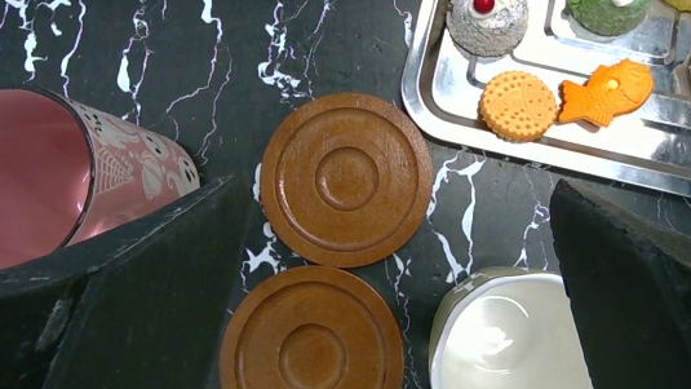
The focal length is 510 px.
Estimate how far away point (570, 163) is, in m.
0.317
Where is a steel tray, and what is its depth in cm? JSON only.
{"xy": [607, 150], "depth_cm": 32.7}
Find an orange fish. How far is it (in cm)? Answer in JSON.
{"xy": [607, 93], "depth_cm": 31.8}
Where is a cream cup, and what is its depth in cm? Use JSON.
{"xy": [517, 354], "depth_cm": 28.6}
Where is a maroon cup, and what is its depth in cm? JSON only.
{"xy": [52, 193], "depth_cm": 30.0}
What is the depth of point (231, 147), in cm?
33.5
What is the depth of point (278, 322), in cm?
30.2
